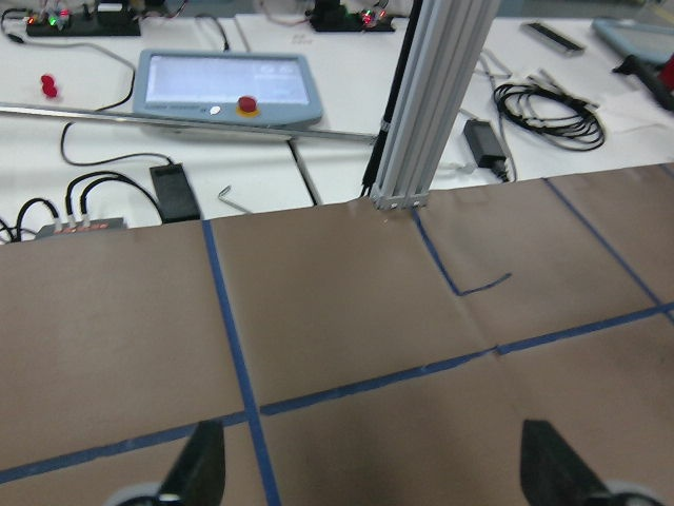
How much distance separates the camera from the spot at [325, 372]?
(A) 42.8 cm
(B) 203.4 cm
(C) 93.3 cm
(A) 42.8 cm
